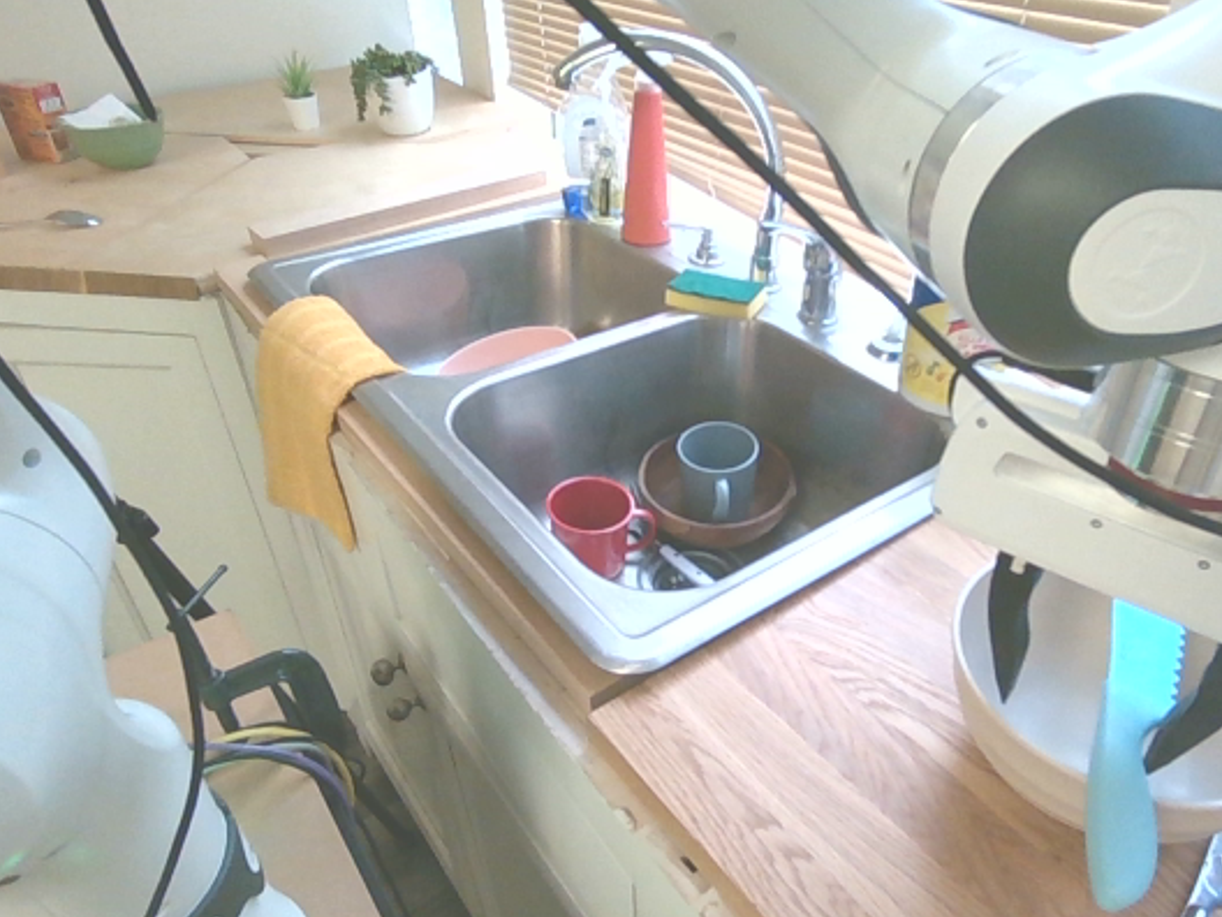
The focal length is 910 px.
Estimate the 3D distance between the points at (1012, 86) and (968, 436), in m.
0.175
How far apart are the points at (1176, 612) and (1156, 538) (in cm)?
3.6
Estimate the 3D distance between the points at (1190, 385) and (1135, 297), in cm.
7.4
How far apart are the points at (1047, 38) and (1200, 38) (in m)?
0.055
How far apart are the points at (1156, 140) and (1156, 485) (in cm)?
15.9
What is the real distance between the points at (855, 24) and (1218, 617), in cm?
27.9
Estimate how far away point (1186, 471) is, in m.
0.339
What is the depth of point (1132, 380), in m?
0.344
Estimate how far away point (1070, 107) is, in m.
0.257
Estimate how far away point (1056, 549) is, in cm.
41.4
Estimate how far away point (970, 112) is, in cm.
28.8
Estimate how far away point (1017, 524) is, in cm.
42.2
